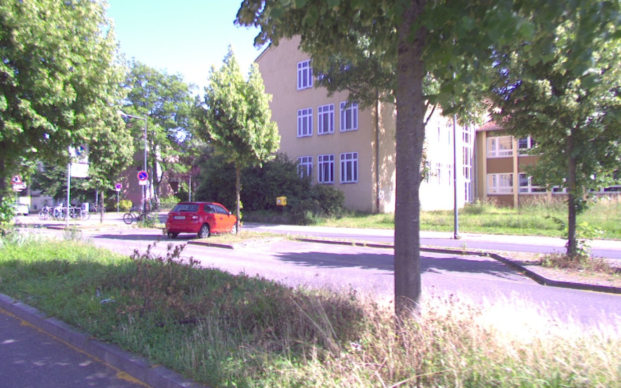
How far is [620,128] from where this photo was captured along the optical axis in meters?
10.0

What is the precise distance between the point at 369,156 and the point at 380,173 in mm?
1556

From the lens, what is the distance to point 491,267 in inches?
398

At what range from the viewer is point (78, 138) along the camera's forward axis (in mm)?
11375

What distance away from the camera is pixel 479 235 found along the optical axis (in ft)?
57.7

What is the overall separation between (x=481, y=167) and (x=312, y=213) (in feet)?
87.6

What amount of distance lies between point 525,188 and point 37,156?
136 feet

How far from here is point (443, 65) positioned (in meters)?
3.85

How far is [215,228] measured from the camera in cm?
1779

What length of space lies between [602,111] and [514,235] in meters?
8.77

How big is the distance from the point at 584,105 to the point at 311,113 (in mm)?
24836

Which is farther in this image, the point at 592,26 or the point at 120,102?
the point at 120,102

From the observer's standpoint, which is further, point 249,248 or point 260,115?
point 260,115

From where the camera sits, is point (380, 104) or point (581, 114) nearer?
point (581, 114)

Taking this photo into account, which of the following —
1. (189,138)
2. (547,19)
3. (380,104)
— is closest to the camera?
(547,19)

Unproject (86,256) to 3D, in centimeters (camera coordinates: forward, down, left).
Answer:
(880, 123, 456)

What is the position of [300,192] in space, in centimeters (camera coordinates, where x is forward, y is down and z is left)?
(2669, -12, 61)

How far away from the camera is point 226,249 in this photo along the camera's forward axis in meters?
13.0

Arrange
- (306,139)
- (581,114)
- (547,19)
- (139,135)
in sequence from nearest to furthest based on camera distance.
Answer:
(547,19) < (581,114) < (306,139) < (139,135)

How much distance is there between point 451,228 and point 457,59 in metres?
17.2

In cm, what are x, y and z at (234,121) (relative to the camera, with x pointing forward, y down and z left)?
(1541, -249, 271)

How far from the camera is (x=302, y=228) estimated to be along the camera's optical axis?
22686mm

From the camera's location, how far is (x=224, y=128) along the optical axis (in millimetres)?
15380
